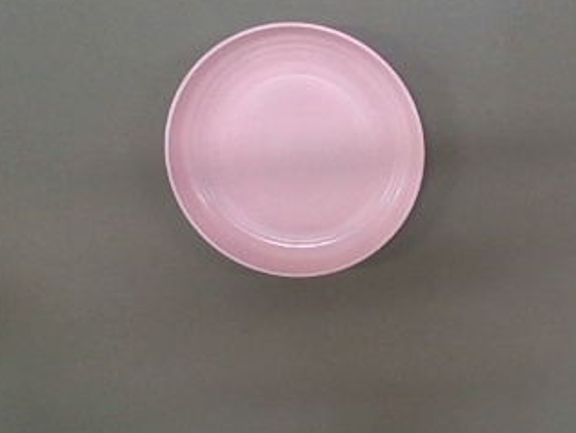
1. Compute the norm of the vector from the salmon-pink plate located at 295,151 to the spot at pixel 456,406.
26.6 centimetres
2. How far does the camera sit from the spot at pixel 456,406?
61.2 centimetres
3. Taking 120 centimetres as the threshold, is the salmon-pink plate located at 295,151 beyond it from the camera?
no
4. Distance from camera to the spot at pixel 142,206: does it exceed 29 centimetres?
yes
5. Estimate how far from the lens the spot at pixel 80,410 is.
65.4 centimetres
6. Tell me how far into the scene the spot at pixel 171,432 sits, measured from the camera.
65.0 centimetres
